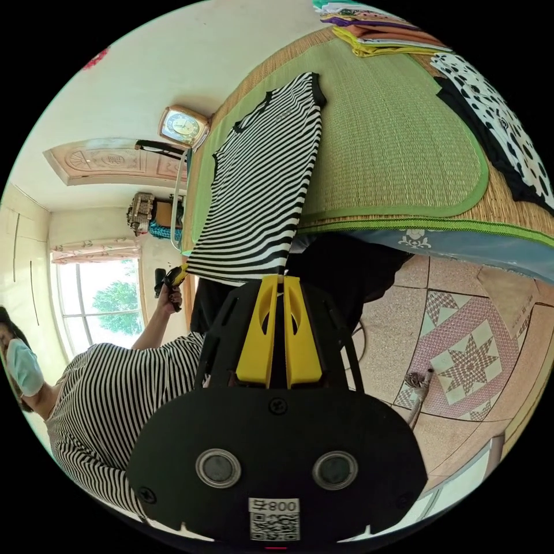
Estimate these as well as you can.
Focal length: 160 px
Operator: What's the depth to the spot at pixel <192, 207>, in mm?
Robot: 906 millimetres.
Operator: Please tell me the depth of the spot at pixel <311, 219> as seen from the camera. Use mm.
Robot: 272 millimetres.
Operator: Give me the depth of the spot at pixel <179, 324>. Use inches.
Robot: 121.6 inches.
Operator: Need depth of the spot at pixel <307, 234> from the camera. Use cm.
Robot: 29.4 centimetres.
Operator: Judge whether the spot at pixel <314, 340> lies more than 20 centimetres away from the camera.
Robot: No.
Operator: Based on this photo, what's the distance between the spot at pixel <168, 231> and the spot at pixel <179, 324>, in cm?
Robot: 203.1 centimetres.
